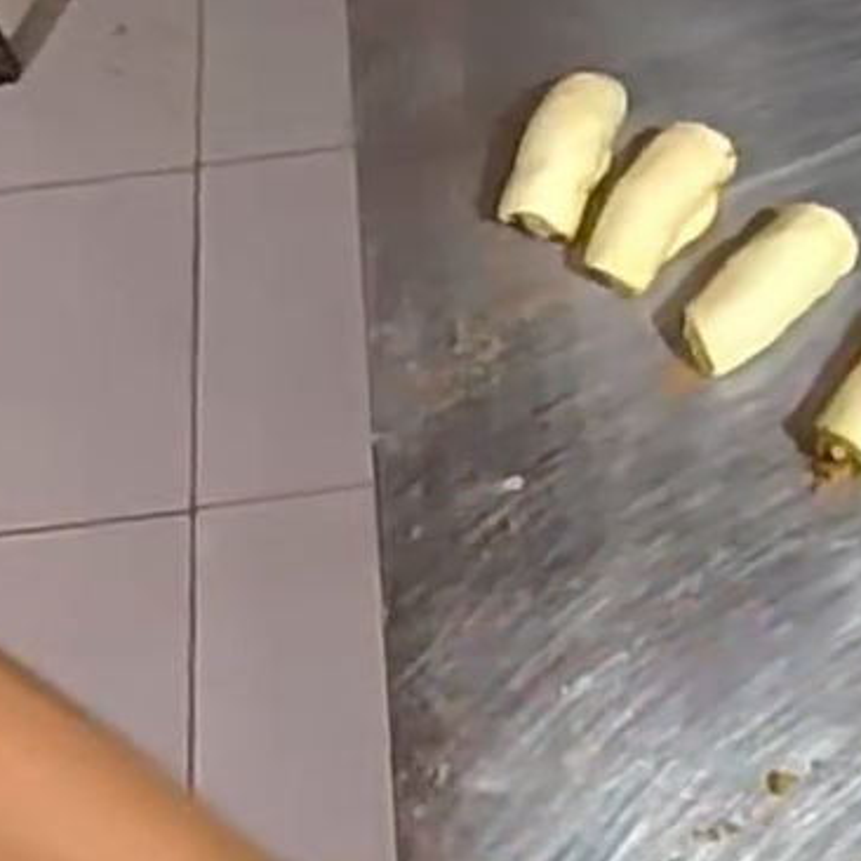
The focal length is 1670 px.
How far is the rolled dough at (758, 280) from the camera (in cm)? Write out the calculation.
Edge pixels: (686, 359), (841, 214)
Physical size ≈ 8.9 cm
Size in the image = √((841 - 686)² + (359 - 214)²) = 212 px
Distance = focal length × physical size / size in the image = 1670 × 8.9 / 212 = 70.1 cm
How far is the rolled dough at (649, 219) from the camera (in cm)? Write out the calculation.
Edge pixels: (714, 128), (605, 284)
Physical size ≈ 8.2 cm
Size in the image = √((714 - 605)² + (284 - 128)²) = 190 px
Distance = focal length × physical size / size in the image = 1670 × 8.2 / 190 = 72.1 cm
